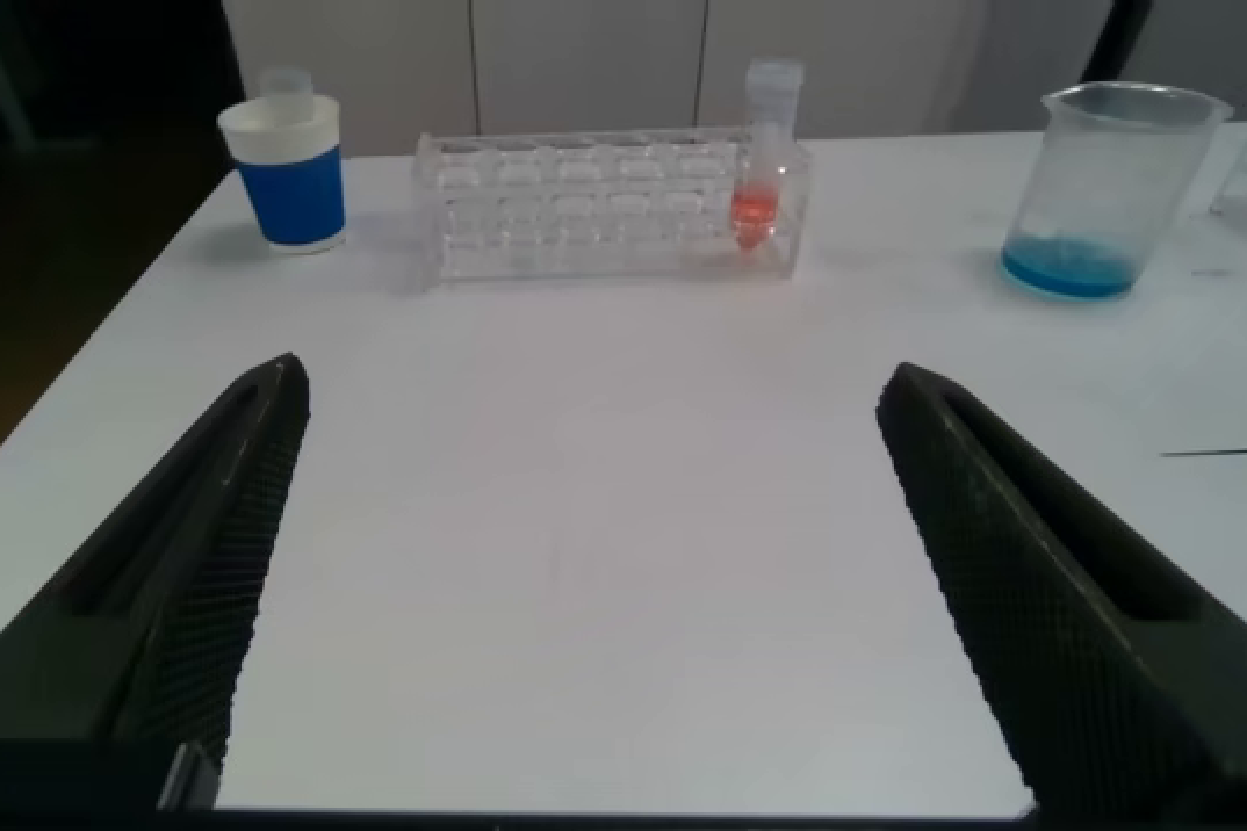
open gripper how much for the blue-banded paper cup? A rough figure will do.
6cm

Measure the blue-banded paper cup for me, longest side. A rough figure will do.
11cm

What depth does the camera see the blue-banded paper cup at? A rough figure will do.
47cm

